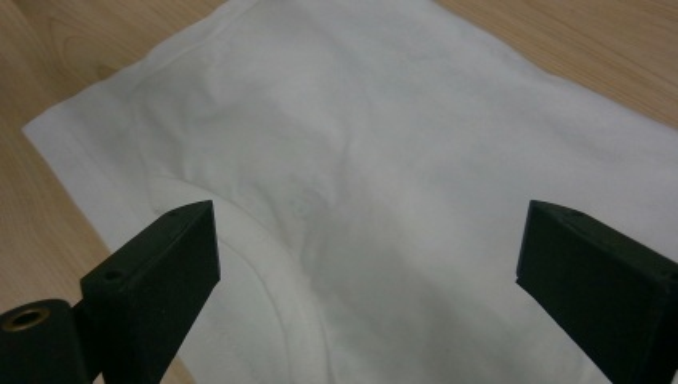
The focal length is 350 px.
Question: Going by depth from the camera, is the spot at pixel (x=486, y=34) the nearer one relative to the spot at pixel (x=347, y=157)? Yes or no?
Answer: No.

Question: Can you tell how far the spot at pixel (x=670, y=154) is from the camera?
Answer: 17.7 cm.

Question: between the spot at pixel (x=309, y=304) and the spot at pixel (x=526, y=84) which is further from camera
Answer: The spot at pixel (x=526, y=84).

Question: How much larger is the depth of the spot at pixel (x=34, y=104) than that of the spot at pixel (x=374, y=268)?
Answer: 5.5 cm.

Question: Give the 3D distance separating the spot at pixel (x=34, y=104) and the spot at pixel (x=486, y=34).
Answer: 28.8 cm.

